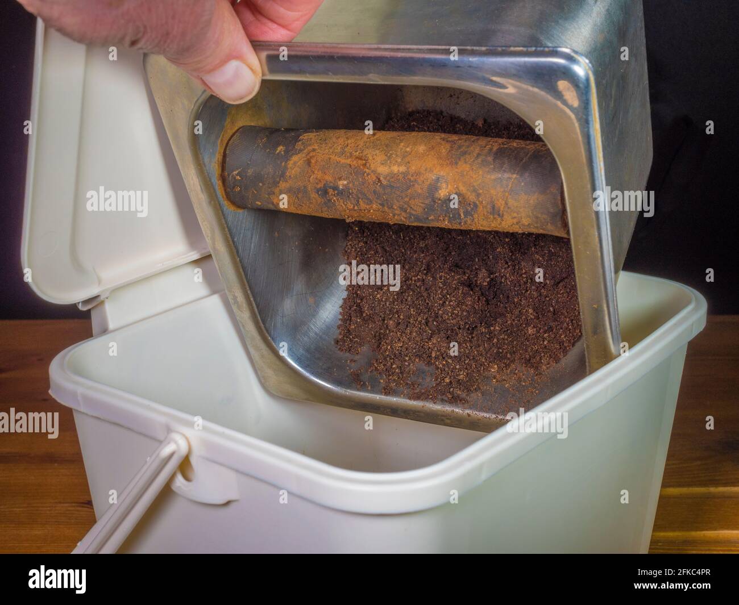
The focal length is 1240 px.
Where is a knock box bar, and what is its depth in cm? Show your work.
Location: (398, 179)
Opposite edges: (221, 165), (561, 191)
Apparent span = √((561 - 221)² + (191 - 165)²) = 341 px
Real span ≈ 12.8 cm
Depth = focal length · real span / apparent span = 1240 · 12.8 / 341 = 46.5 cm
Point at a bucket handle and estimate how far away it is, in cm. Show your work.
Location: (135, 499)
Opposite edges: (89, 553), (184, 437)
Apparent span = √((184 - 89)² + (553 - 437)²) = 150 px
Real span ≈ 5.1 cm
Depth = focal length · real span / apparent span = 1240 · 5.1 / 150 = 42.2 cm
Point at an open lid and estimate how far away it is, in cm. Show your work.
Location: (98, 172)
Opposite edges: (81, 44), (113, 288)
Apparent span = √((113 - 81)² + (288 - 44)²) = 246 px
Real span ≈ 10.0 cm
Depth = focal length · real span / apparent span = 1240 · 10.0 / 246 = 50.4 cm
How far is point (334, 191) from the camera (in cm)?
47.8
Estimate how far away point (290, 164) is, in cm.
48.5
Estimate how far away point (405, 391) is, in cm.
52.9
